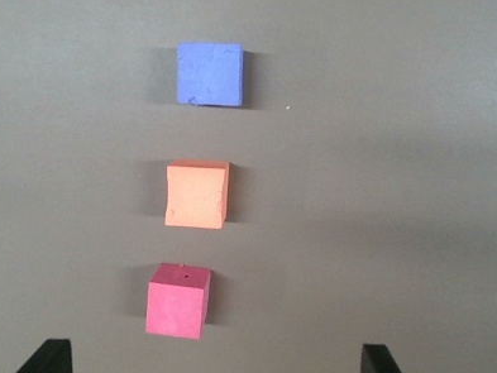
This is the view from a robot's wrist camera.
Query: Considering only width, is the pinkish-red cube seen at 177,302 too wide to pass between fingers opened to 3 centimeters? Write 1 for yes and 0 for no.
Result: 1
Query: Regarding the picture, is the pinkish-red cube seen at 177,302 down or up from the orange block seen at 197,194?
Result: down
